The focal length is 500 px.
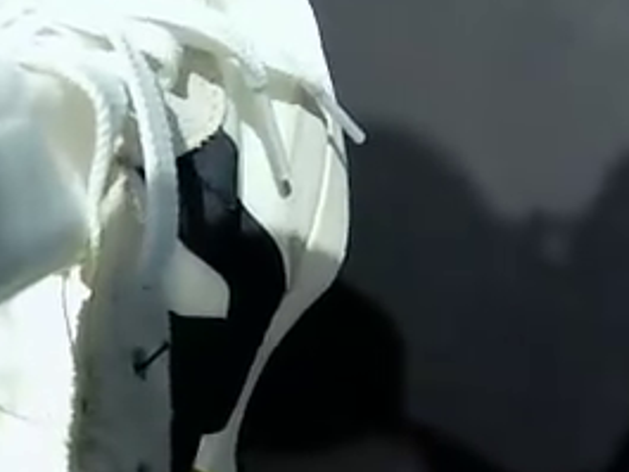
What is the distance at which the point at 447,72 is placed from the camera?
204 mm

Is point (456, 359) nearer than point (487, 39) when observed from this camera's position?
Yes

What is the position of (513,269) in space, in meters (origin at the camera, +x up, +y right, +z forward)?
(-0.011, 0.083, 0.195)

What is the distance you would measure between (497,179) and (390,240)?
0.179ft

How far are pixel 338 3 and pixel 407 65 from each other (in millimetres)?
40

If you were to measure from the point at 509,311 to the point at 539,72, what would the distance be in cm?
10.8

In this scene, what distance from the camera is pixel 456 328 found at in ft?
0.62

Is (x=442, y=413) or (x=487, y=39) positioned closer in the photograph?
(x=442, y=413)

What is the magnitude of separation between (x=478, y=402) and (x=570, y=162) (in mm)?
109

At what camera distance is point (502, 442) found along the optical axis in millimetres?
185

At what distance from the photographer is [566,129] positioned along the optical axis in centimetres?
20.6

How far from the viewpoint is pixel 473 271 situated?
19.3 cm

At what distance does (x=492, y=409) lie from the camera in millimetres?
186

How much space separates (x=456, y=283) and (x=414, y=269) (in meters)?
0.02

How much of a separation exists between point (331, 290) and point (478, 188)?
0.07 metres

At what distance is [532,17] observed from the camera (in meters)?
0.21

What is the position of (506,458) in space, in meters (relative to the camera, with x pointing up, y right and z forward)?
(-0.086, 0.086, 0.184)

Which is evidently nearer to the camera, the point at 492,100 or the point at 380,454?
the point at 380,454

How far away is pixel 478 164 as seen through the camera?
19.9cm

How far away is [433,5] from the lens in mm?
209

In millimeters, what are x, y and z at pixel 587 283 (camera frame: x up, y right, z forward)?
(-16, 122, 197)
